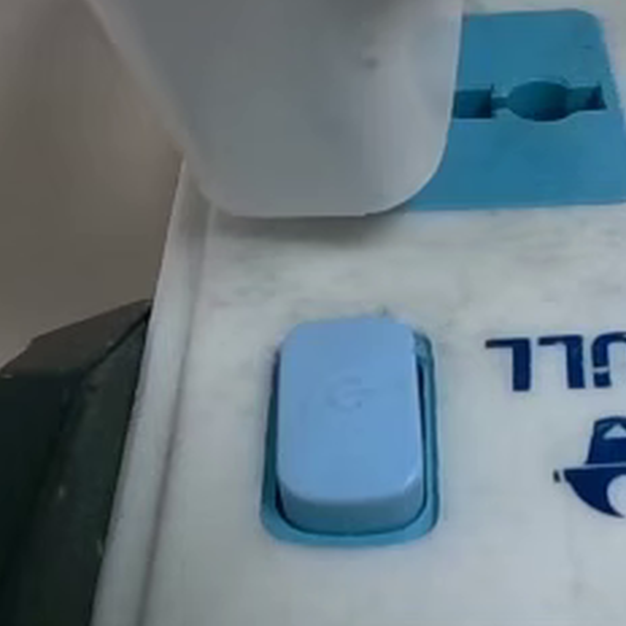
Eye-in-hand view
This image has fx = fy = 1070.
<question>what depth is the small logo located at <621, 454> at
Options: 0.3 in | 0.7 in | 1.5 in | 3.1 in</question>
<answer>3.1 in</answer>
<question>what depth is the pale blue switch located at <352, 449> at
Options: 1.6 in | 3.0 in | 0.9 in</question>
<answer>3.0 in</answer>
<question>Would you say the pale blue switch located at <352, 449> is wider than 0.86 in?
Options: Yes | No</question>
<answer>No</answer>
